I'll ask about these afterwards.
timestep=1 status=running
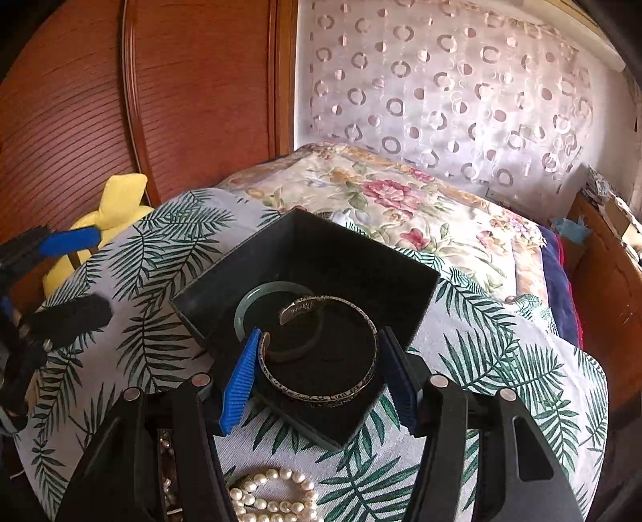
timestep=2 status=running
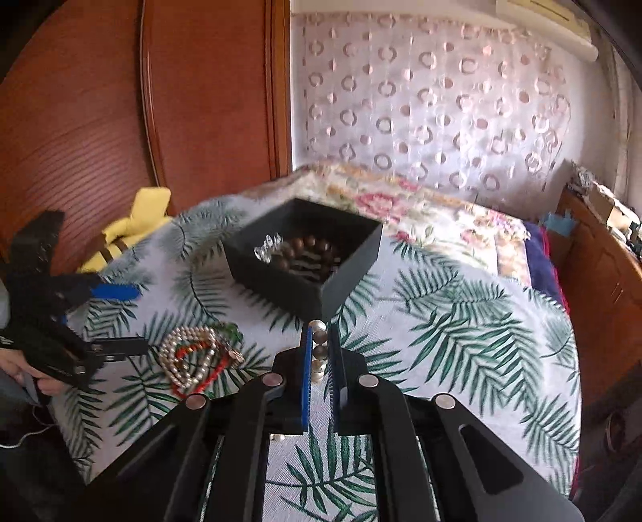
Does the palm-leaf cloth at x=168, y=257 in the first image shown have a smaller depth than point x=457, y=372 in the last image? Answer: No
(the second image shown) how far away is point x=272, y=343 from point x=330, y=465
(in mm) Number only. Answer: 119
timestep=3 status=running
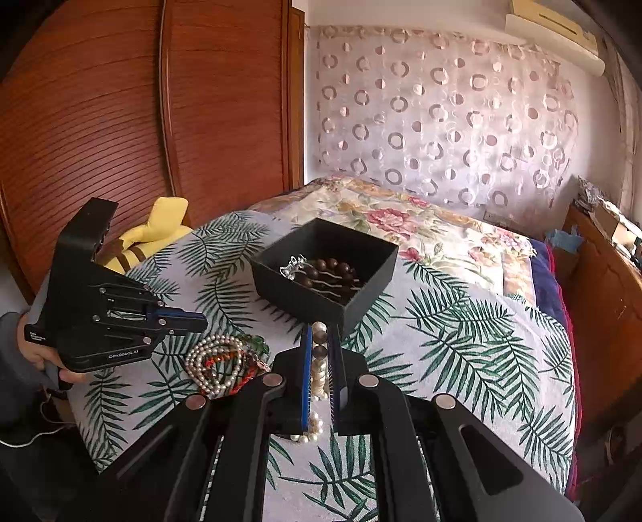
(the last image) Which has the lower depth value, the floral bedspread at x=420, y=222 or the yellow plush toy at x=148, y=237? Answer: yellow plush toy
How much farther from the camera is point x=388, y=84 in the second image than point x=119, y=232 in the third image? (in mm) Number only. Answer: 788
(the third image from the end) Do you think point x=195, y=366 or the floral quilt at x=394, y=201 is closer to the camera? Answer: point x=195, y=366
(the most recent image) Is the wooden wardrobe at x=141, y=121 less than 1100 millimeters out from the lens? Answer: Yes
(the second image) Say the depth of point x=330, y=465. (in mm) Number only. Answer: 133
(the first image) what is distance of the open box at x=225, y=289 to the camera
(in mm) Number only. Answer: 168
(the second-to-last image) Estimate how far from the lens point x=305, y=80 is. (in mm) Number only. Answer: 1733
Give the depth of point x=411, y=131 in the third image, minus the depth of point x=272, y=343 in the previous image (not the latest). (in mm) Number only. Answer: 1439
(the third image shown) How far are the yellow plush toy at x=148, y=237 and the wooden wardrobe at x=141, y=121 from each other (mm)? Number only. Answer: 467
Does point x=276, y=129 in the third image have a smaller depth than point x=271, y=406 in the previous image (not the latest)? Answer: No
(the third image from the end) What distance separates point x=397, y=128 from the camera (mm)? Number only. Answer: 1606
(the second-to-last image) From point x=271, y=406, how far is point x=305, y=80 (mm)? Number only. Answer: 2417
